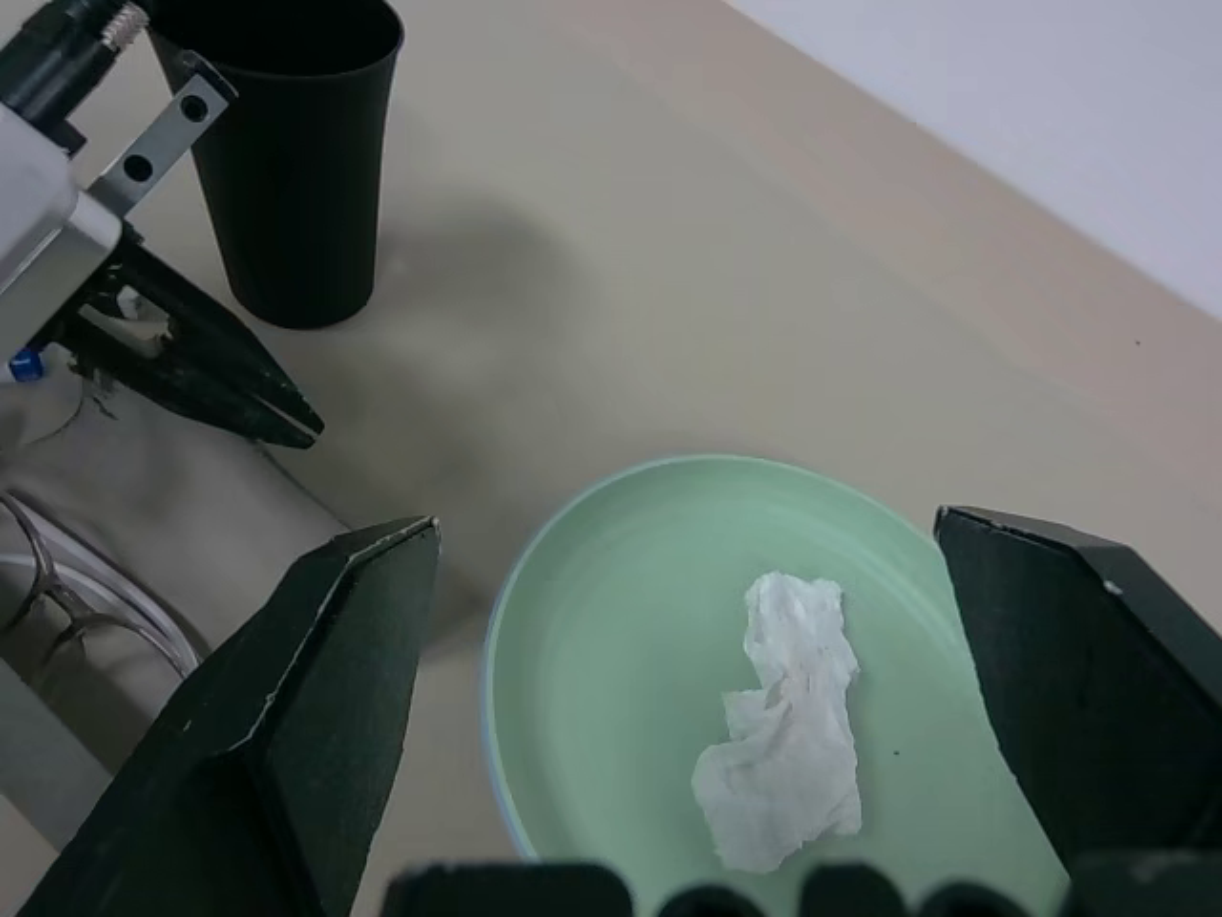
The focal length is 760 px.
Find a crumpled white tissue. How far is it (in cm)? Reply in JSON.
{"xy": [781, 715], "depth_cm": 24.4}
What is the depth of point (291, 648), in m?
0.065
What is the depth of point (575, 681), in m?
0.235
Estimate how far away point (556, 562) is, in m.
0.248
